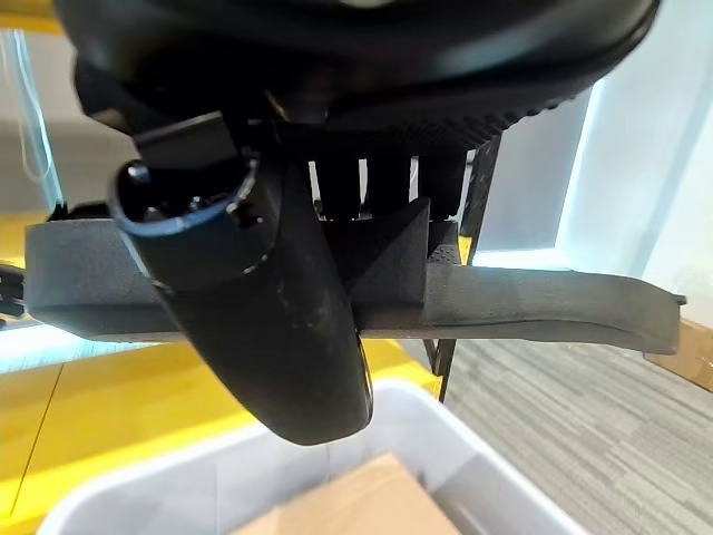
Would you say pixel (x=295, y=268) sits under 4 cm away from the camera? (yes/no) no
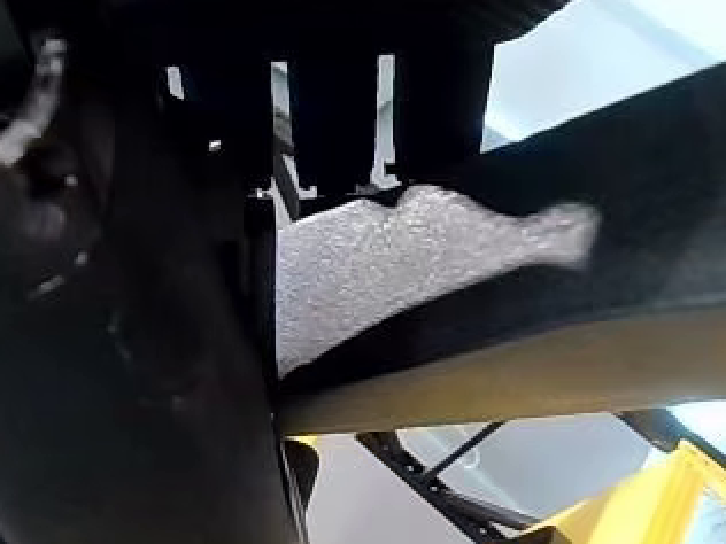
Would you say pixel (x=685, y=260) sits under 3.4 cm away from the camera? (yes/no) no
